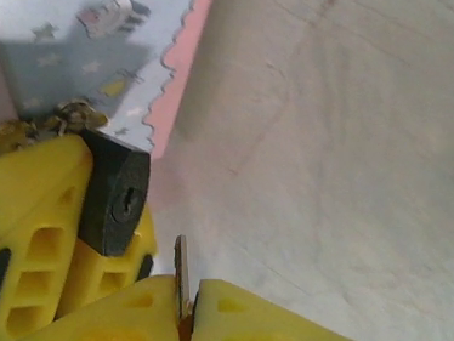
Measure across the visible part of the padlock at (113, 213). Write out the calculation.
Real size ~ 3.3 cm
Endpoints: (112, 256), (116, 142)
Size in pixels = sqrt((116 - 112)**2 + (256 - 142)**2) = 114 px
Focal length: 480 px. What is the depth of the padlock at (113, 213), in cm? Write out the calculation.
Depth = focal length * real size / size in pixels = 480 * 3.3 / 114 = 13.9 cm
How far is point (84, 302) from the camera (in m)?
0.146
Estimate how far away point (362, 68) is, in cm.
10.2
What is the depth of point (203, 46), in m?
0.174
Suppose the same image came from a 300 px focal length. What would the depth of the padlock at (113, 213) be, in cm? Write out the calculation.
Depth = focal length * real size / size in pixels = 300 * 3.3 / 114 = 8.7 cm
